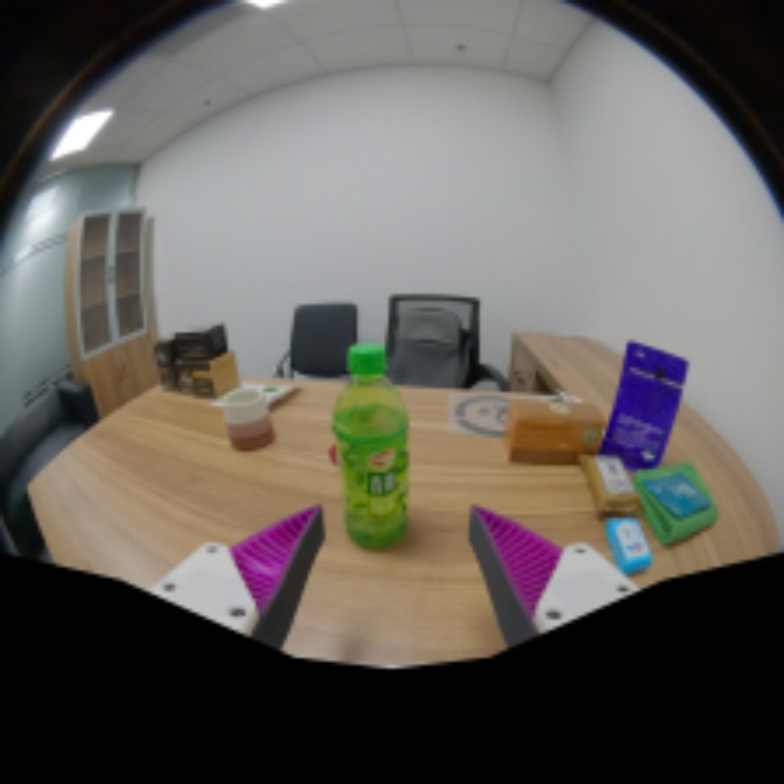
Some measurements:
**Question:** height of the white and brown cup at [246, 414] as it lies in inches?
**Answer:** 3.2 in.

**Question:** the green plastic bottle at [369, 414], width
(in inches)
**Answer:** 2.1 in.

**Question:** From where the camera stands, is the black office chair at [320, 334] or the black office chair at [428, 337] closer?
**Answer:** The black office chair at [428, 337].

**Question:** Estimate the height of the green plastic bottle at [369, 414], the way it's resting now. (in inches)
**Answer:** 7.8 in.

